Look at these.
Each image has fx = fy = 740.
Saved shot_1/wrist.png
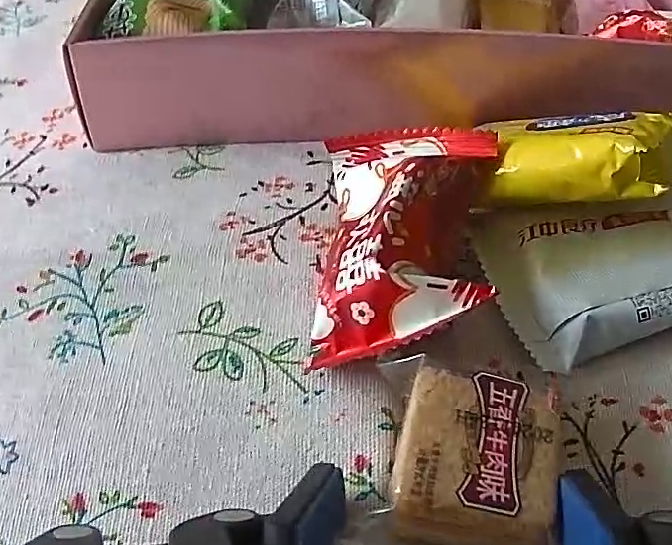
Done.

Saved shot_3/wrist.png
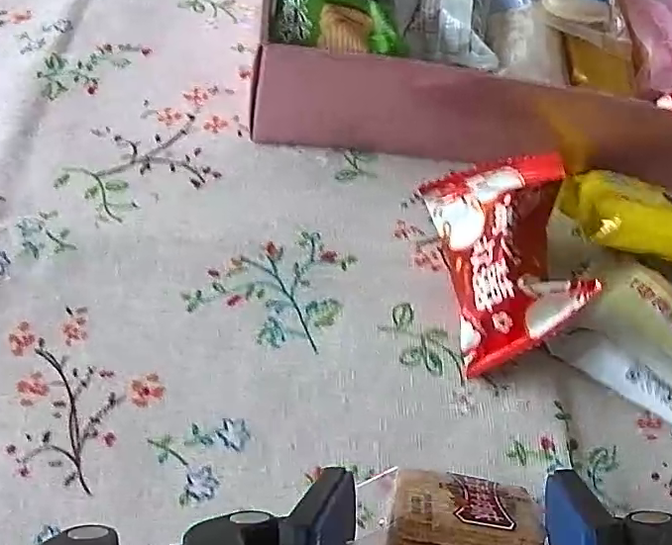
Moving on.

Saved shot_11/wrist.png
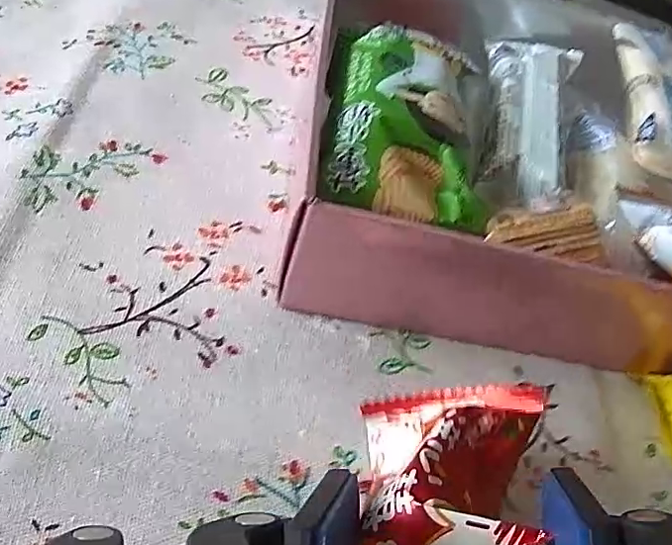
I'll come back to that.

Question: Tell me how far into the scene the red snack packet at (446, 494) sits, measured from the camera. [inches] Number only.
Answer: 5.7

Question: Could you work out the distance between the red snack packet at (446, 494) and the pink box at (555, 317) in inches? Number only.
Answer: 4.0

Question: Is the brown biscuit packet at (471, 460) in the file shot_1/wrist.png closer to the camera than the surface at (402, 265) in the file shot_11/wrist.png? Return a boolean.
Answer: True

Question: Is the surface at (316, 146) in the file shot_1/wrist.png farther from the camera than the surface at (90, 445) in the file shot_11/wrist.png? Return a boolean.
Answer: True

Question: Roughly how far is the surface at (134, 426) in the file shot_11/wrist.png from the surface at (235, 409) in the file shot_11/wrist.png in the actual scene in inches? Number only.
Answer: 1.2

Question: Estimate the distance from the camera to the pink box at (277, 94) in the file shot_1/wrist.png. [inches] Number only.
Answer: 9.7

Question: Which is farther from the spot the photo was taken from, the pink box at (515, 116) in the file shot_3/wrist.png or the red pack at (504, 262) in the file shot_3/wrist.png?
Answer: pink box

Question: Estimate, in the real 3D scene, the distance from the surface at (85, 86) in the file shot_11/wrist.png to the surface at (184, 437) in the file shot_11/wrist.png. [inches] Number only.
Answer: 6.2

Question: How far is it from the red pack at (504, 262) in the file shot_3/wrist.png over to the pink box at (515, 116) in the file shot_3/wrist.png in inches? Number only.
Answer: 3.1

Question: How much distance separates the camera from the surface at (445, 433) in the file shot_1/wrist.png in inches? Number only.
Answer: 6.0

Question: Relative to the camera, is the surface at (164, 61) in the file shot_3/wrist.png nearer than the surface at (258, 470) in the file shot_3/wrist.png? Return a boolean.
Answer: False

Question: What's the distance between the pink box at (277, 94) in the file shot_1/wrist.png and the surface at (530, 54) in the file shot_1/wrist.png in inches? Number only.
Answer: 3.4

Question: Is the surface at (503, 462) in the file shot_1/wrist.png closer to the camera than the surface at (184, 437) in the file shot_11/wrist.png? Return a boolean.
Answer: True

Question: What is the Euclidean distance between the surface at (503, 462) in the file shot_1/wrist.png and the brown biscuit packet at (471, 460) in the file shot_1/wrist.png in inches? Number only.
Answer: 0.3

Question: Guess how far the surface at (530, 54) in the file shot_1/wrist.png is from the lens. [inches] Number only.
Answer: 9.2

